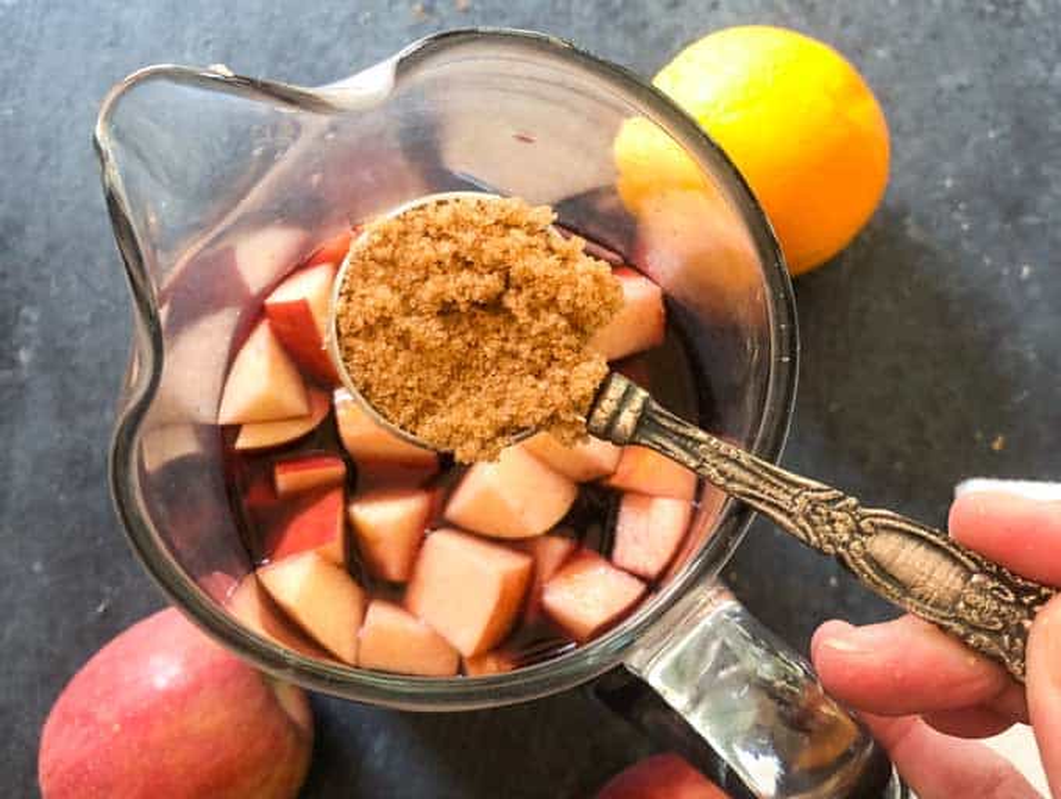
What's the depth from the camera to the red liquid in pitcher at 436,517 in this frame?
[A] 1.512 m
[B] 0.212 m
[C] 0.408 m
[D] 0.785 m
[C] 0.408 m
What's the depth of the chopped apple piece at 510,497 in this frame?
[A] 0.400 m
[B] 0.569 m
[A] 0.400 m
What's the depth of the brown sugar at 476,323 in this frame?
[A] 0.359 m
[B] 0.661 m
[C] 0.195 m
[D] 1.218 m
[A] 0.359 m
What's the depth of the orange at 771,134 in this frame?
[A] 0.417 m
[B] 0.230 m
[A] 0.417 m
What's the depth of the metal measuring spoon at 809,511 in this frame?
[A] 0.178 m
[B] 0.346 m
[B] 0.346 m
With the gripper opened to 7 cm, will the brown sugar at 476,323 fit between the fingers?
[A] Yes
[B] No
[A] Yes
